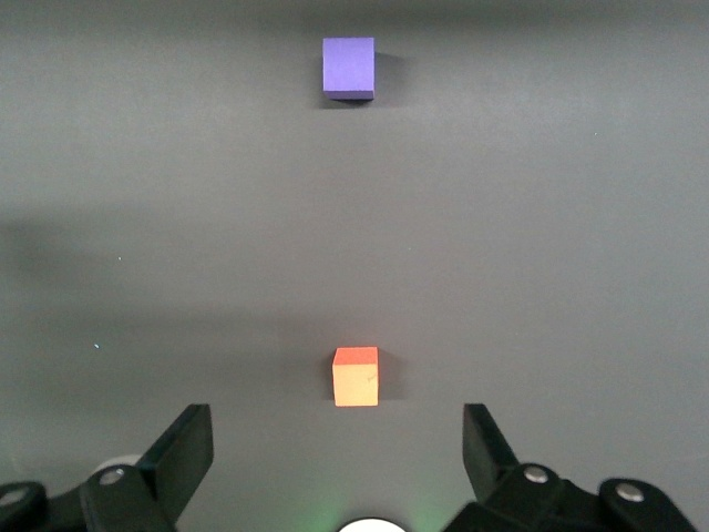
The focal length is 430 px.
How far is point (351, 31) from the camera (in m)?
0.552
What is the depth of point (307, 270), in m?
0.622
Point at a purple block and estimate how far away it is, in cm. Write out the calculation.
Pixel: (348, 55)
Endpoints: (324, 68), (373, 68)
Size in the image = 373 - 324 = 49 px
Real size ≈ 5.9 cm
Distance from the camera = focal length * real size / size in the image = 430 * 5.9 / 49 = 51.8 cm
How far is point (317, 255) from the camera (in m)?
0.616
